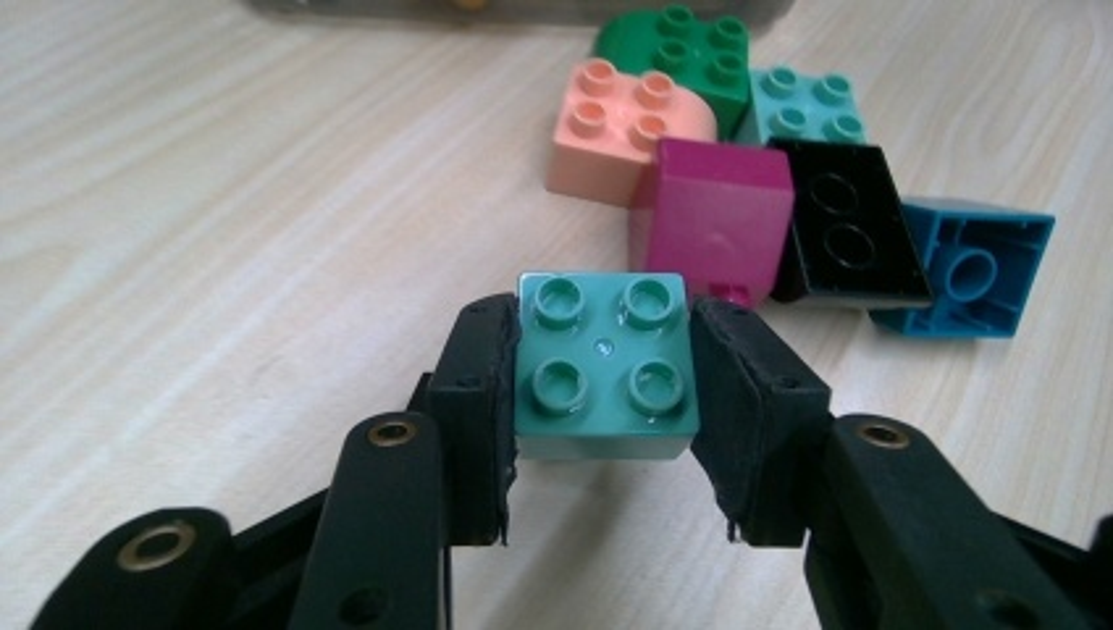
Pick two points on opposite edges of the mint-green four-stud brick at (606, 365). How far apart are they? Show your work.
Real size ≈ 3.3 cm
Opposite edges: (606, 274), (606, 458)
Size in pixels = 458 - 274 = 184 px
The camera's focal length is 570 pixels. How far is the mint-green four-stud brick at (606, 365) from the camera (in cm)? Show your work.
Depth = focal length × real size / size in pixels = 570 × 3.3 / 184 = 10.2 cm
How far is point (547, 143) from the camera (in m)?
0.172
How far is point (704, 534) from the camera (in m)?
0.123
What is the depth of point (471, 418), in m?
0.074
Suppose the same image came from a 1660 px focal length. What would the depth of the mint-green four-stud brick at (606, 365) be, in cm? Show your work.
Depth = focal length × real size / size in pixels = 1660 × 3.3 / 184 = 29.8 cm
